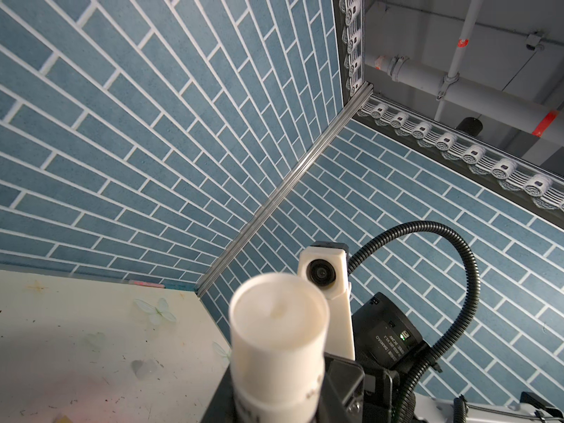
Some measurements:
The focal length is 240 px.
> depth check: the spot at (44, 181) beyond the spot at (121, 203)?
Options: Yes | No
No
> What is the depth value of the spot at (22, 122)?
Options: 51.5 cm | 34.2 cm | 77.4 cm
34.2 cm
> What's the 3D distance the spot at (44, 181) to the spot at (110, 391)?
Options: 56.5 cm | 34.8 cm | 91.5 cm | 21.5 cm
34.8 cm
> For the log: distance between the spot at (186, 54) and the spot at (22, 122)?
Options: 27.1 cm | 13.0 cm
27.1 cm
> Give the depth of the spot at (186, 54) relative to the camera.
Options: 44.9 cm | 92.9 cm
44.9 cm
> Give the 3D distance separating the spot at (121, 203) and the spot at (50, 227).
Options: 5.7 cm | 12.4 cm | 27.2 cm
12.4 cm
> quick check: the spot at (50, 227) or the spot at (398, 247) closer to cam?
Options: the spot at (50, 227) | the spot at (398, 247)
the spot at (50, 227)
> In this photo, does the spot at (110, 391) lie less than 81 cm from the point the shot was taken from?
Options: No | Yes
Yes
